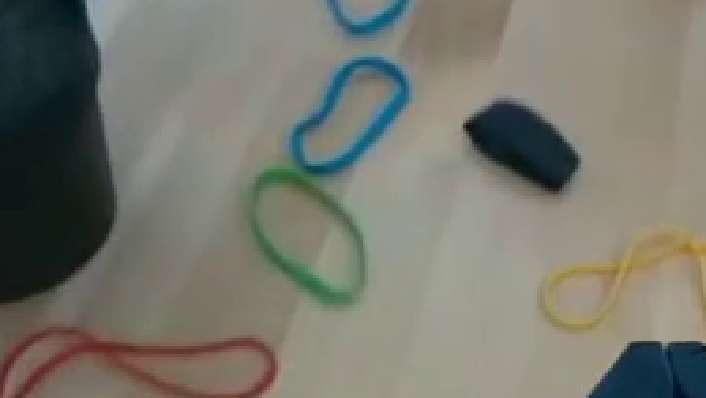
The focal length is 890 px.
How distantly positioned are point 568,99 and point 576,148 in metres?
0.03

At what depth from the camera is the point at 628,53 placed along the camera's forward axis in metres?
0.43

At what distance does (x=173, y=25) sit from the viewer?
1.547 feet

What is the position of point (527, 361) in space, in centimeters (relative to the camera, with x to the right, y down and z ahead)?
(6.8, 6.3, 33.4)

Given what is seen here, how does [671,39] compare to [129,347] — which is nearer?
[129,347]

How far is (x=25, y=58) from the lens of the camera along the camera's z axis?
13.37 inches

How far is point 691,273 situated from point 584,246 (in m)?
0.05

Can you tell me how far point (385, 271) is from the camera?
367 mm

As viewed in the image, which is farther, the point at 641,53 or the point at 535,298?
the point at 641,53

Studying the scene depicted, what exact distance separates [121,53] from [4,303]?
0.14 m

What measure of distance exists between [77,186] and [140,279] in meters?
0.05

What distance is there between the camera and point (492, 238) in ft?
1.22

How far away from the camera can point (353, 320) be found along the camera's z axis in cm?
35.5

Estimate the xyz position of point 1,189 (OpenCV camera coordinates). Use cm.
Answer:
(-11.1, -0.3, 32.0)

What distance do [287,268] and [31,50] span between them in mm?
120

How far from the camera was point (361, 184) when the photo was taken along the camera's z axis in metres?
0.40

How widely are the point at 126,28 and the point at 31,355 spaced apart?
181 mm

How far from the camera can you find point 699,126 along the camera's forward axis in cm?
39.8

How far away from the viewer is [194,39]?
0.46m

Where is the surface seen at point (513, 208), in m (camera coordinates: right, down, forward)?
(0.071, 0.004, 0.380)
